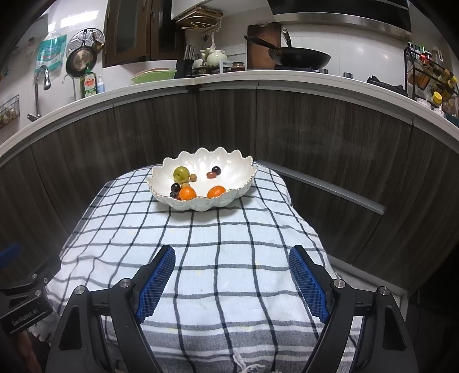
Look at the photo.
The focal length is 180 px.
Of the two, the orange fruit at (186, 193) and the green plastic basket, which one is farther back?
The green plastic basket
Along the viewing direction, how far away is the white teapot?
100.0 centimetres
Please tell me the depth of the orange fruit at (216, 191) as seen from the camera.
39.2 centimetres
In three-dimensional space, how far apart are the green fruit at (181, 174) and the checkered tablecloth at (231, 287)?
33.9 centimetres
